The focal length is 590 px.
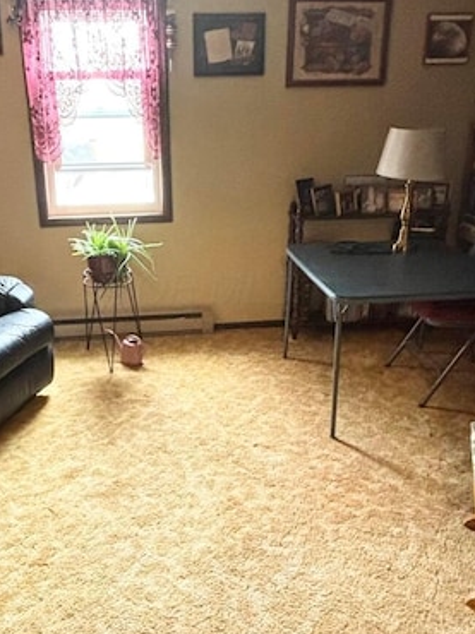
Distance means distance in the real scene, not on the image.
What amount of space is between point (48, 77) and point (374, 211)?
207cm

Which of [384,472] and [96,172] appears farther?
[96,172]

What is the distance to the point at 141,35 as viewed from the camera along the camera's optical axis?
320 centimetres

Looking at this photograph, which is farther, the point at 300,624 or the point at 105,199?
the point at 105,199

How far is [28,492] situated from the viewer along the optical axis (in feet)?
7.51

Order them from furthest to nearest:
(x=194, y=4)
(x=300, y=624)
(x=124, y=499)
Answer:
(x=194, y=4)
(x=124, y=499)
(x=300, y=624)

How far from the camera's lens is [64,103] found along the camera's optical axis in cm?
322

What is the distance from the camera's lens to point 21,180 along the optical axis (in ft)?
11.0

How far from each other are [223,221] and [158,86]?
0.90 meters

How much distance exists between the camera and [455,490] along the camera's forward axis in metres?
2.42

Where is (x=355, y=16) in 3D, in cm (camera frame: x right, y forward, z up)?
(67, 340, 176)

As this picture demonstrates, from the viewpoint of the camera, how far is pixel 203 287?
12.5ft

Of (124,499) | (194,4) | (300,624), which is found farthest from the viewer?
(194,4)

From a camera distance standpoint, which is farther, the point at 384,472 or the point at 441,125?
the point at 441,125

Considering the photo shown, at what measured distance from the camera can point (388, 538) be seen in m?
2.16

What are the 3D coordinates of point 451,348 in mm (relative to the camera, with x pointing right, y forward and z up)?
(1269, 3691, -174)

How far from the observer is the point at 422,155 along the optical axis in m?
2.87

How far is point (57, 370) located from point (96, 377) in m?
0.25

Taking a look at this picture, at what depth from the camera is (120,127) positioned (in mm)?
3462

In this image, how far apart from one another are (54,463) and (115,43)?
2286 millimetres

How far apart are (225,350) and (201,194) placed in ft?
3.20

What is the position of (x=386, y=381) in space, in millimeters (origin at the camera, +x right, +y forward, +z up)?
(776, 3244, -329)

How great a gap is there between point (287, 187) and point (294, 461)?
71.9 inches
